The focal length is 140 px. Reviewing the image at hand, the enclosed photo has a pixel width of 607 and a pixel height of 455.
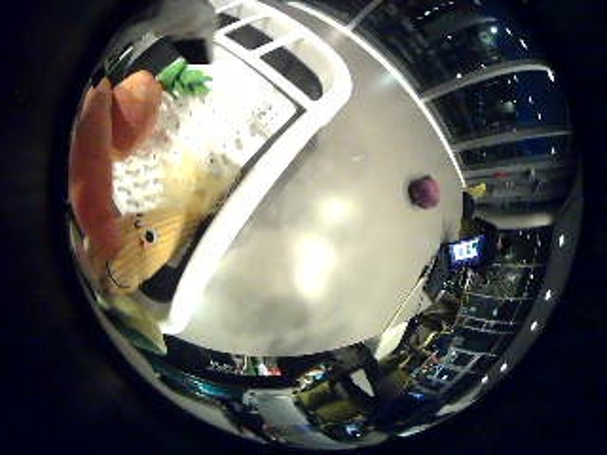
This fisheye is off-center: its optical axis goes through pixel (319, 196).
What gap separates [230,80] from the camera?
16.4 centimetres

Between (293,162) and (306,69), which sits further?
(293,162)

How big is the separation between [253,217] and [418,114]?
0.704 m

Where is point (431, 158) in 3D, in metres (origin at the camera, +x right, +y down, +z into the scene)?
(0.488, -0.135, 0.526)

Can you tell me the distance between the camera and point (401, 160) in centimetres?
39.8

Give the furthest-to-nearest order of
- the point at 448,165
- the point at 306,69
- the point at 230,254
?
the point at 448,165 > the point at 230,254 > the point at 306,69

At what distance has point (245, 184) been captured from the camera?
0.094 metres

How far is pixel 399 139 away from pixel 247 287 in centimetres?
53.2

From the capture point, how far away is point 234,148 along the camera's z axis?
0.168 metres

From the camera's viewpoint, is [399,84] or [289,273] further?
[399,84]

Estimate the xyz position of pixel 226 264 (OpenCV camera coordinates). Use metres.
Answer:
(-0.148, 0.117, 0.176)

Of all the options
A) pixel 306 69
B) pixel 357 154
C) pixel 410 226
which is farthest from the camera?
pixel 410 226

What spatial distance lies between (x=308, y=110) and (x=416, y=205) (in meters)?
0.480

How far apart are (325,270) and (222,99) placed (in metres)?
0.345

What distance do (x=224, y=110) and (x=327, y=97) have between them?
0.150m

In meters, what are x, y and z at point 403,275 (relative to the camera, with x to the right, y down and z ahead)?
(0.271, 0.292, 0.386)

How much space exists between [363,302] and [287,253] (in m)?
0.261

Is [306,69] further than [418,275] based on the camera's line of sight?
No

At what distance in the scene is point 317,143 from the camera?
266mm

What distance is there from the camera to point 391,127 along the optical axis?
38.8cm

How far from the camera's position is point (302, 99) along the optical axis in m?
0.113

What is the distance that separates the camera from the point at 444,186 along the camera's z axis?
0.603m

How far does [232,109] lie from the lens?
0.167 metres
